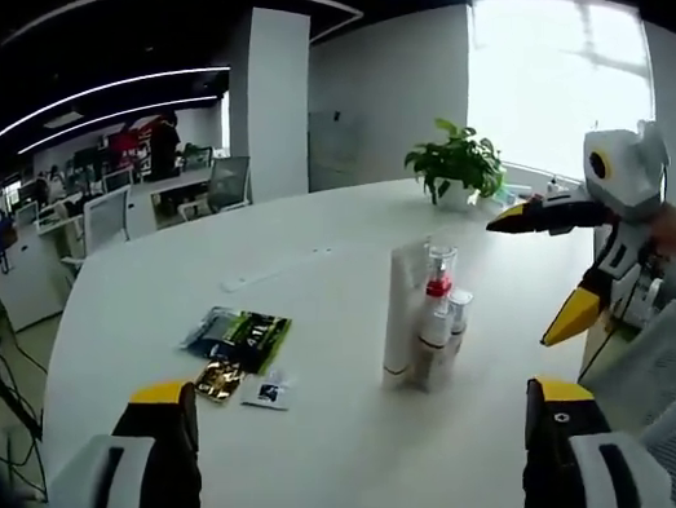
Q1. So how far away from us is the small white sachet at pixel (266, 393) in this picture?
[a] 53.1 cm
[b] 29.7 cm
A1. [b]

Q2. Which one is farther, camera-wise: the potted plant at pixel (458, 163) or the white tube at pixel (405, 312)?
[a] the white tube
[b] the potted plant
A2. [b]

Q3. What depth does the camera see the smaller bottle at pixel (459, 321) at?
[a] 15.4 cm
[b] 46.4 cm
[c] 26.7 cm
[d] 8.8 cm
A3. [c]

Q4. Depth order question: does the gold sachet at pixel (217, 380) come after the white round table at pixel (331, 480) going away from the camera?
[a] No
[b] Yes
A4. [b]

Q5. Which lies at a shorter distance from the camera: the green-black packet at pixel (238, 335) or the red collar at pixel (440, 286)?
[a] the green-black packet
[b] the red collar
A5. [b]

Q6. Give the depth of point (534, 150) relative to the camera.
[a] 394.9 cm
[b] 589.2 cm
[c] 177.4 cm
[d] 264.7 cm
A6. [c]

